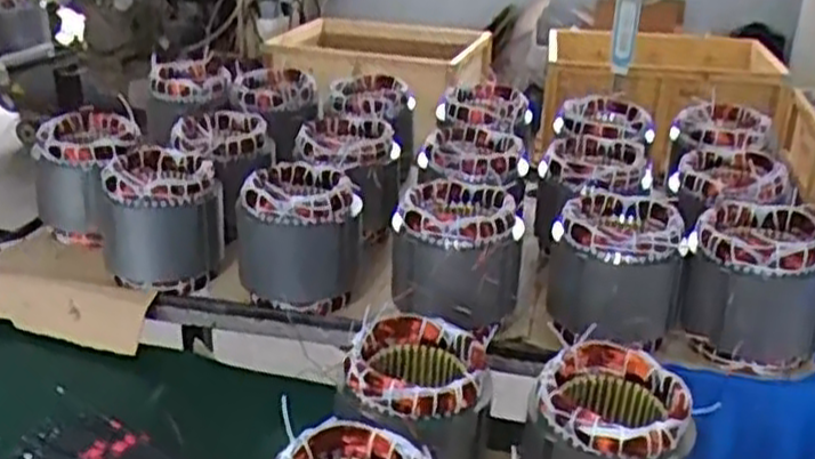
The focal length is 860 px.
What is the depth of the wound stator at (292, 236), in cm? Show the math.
Edge pixels: (298, 160), (298, 311)
Actual size ≈ 19.4 cm
Apparent size = 311 - 160 = 151 px
Distance = focal length × actual size / apparent size = 860 × 19.4 / 151 = 110.5 cm
